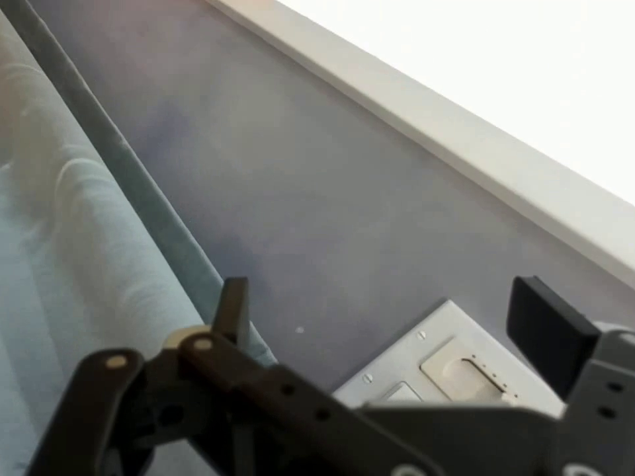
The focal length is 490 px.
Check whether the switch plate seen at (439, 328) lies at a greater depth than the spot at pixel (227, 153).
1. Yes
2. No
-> 2
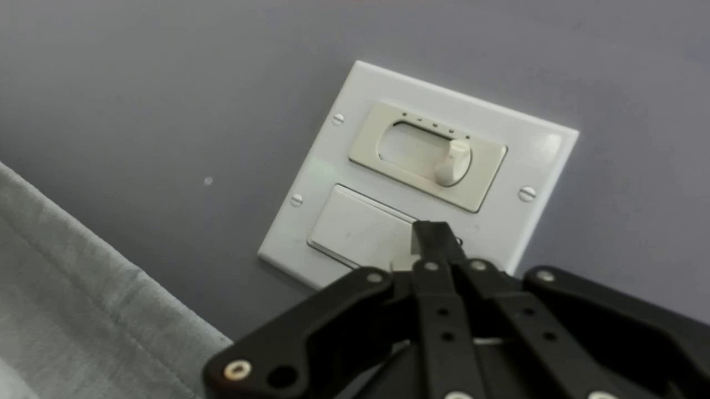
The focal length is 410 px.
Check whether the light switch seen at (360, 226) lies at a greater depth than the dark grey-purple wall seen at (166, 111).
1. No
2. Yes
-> 1
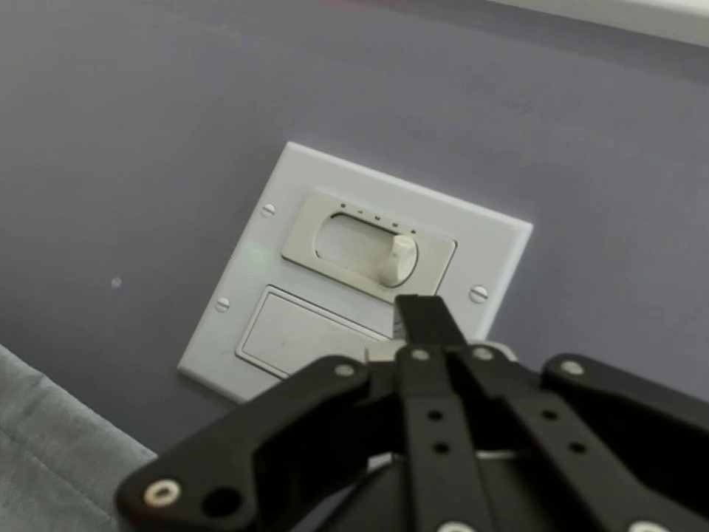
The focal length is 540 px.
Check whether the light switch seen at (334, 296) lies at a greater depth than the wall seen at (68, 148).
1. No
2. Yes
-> 1
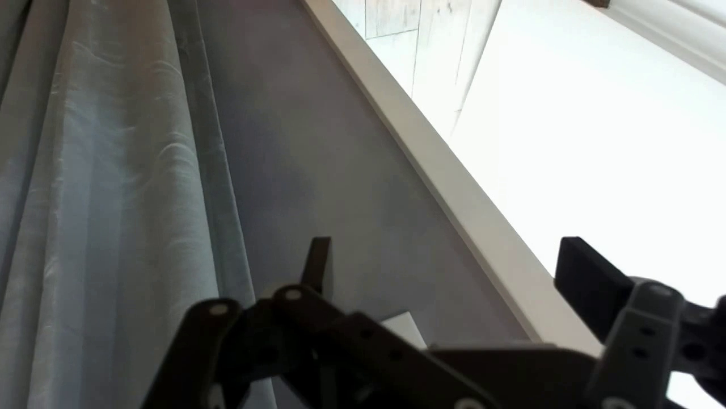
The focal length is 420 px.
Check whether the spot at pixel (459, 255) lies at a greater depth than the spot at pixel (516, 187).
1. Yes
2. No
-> 2
